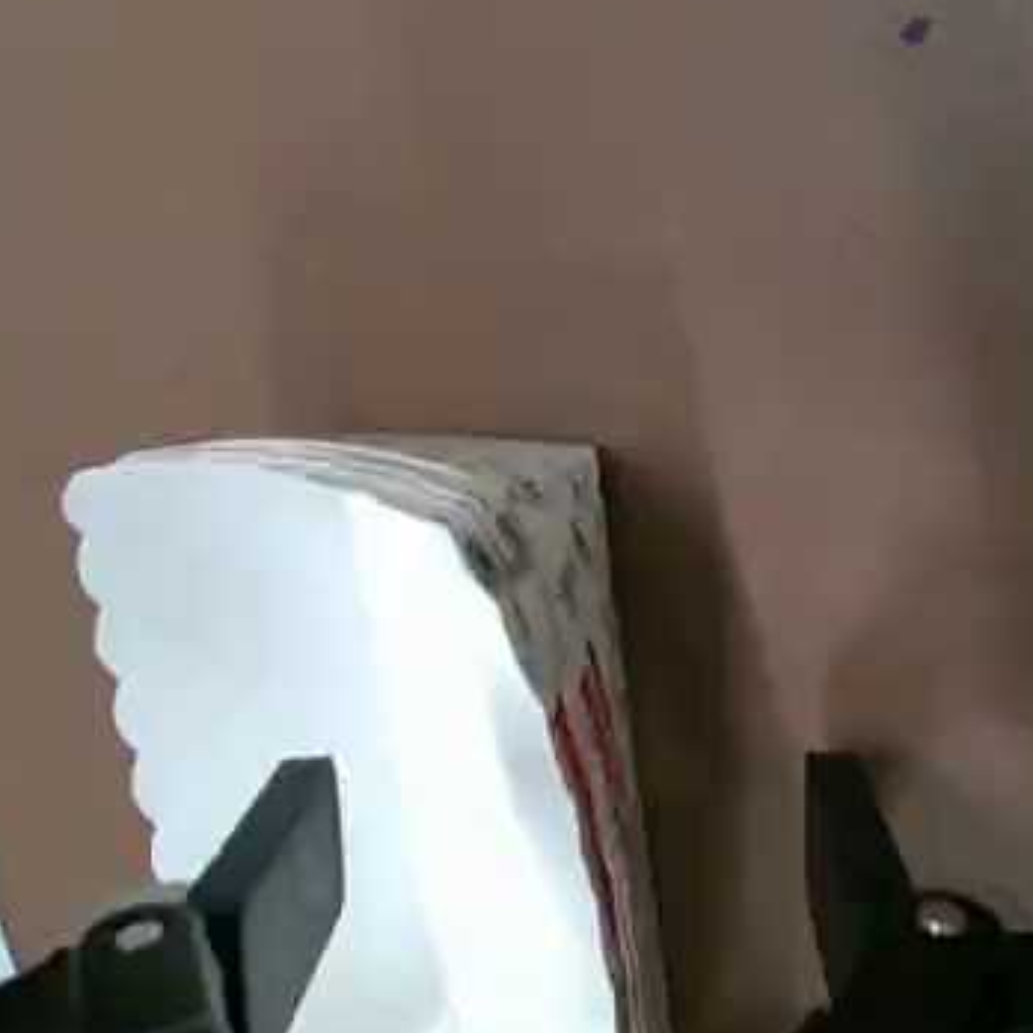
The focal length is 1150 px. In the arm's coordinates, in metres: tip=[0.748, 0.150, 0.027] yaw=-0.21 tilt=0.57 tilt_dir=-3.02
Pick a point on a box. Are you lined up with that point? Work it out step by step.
Box: pixel (405, 734)
Where the gripper would land: (579, 787)
Offset right in the image: about -0.023 m
Offset up in the image: about 0.005 m
Image right, in the arm's axes = (cos(yaw), sin(yaw)) = (cos(-0.21), sin(-0.21)) = (0.978, -0.208)
Image up, in the arm's axes = (-sin(yaw), cos(yaw)) = (0.208, 0.978)
Move = offset right * image right + offset up * image up = -0.023 * (0.978, -0.208) + 0.005 * (0.208, 0.978) = (-0.021, 0.010) m
New position = tip + move = (0.748, 0.150) + (-0.021, 0.010) = (0.727, 0.160) m
Length of the move = sqrt((-0.021)^2 + 0.010^2) = 0.023 m
Lined up (within 0.02 m)? 0.023 >= 0.02, so no
